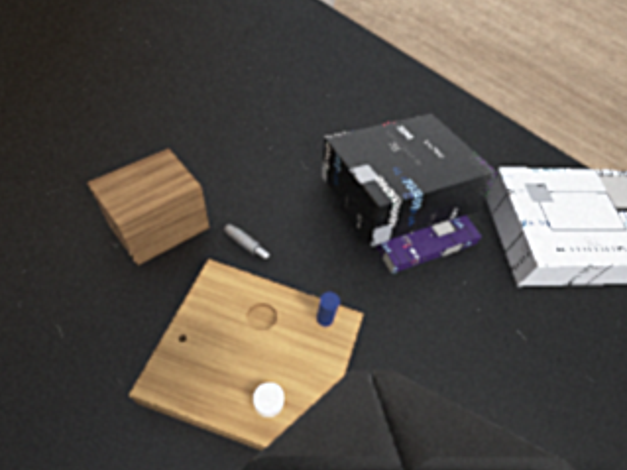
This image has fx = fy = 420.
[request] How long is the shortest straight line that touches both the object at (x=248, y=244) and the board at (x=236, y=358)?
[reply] 2.3 centimeters
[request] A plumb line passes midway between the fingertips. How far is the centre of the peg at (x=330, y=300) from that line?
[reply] 7.5 centimeters
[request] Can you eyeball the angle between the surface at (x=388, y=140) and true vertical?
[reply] 81°
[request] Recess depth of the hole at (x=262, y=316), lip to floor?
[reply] 0.6 centimeters
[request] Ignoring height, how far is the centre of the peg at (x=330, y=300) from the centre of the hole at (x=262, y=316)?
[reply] 4.1 centimeters
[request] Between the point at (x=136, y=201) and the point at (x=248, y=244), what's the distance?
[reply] 8.1 centimeters
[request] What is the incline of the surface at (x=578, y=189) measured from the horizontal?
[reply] 0°
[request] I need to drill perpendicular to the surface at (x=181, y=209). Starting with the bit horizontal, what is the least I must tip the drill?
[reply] 1°
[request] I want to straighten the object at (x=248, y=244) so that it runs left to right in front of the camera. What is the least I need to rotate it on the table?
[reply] 38°
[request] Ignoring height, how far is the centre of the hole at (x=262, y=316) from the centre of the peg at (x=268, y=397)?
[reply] 5.5 centimeters
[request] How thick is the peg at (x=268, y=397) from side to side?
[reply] 1.6 centimeters
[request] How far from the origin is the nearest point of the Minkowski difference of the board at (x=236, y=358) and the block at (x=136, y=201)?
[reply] 3.6 centimeters
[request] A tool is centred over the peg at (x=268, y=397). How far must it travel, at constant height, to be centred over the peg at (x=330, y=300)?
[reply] 6.5 centimeters
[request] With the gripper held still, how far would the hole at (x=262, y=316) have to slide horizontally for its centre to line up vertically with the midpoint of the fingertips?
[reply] 8.6 centimeters
